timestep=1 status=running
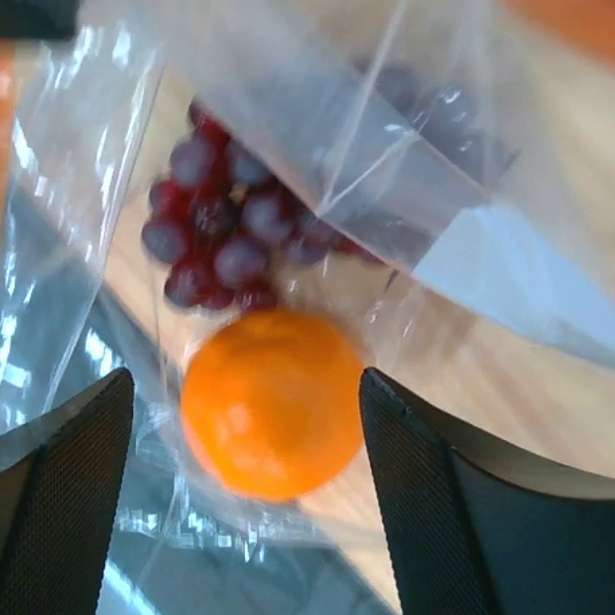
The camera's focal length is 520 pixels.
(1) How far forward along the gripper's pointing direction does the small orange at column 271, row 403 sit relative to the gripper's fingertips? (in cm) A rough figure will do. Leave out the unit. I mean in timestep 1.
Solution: 2
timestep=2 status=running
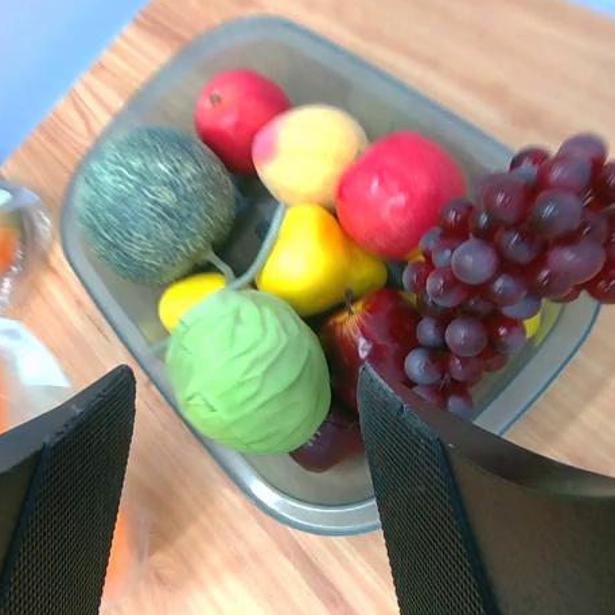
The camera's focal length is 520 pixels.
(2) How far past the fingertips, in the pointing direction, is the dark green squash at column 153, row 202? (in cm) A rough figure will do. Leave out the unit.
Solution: 20
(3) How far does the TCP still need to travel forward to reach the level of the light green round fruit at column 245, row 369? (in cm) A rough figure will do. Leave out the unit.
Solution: 6
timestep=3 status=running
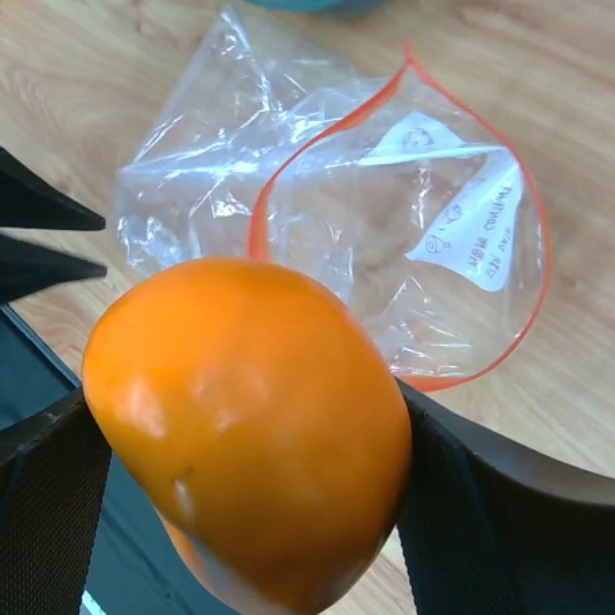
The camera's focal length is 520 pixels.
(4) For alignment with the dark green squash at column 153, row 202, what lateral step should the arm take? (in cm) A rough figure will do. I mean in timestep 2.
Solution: left: 6
